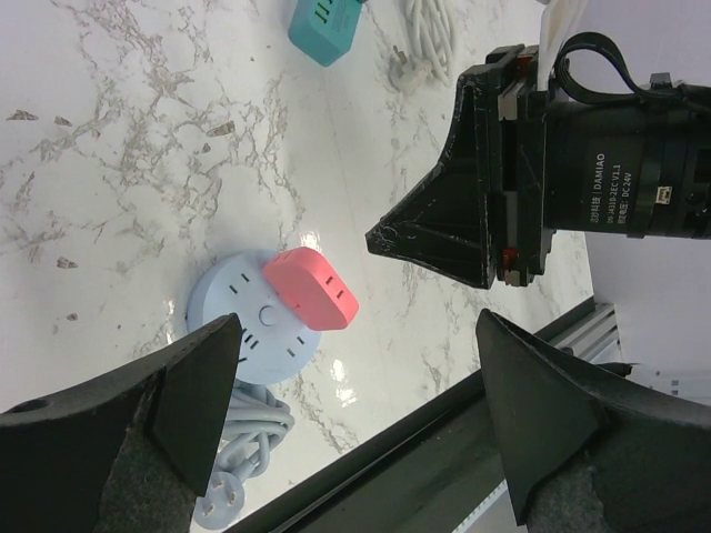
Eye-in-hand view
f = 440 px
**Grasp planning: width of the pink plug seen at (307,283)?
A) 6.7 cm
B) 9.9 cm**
A

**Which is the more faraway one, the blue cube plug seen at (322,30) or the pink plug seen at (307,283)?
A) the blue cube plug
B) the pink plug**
A

